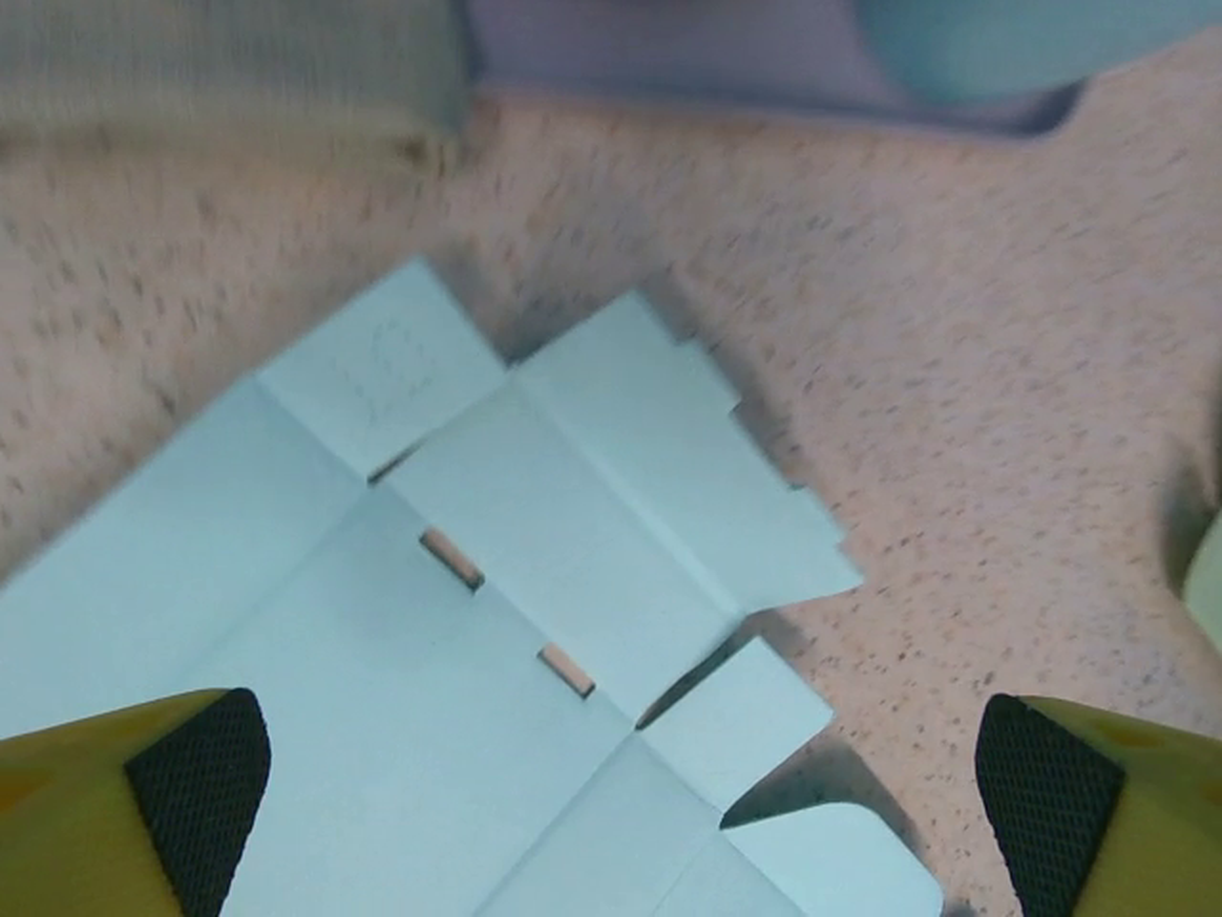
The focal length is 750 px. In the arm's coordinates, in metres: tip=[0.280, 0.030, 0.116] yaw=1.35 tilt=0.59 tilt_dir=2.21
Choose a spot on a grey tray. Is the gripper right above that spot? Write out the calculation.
Grey tray: pixel (791, 58)
Spot straight below the gripper: (457, 575)
Error right in the image ≈ 0.096 m
Error up in the image ≈ 0.148 m
Image right, in the arm's axes = (cos(yaw), sin(yaw)) = (cos(1.35), sin(1.35)) = (0.219, 0.976)
Image up, in the arm's axes = (-sin(yaw), cos(yaw)) = (-0.976, 0.219)
Move = error right × image right + error up × image up = 0.096 × (0.219, 0.976) + 0.148 × (-0.976, 0.219) = (-0.123, 0.126) m
New position = tip + move = (0.280, 0.030) + (-0.123, 0.126) = (0.157, 0.156) m
Distance to move = √((-0.123)² + 0.126²) = 0.176 m
Lined up (within 0.02 m)? 0.176 ≥ 0.02, so no
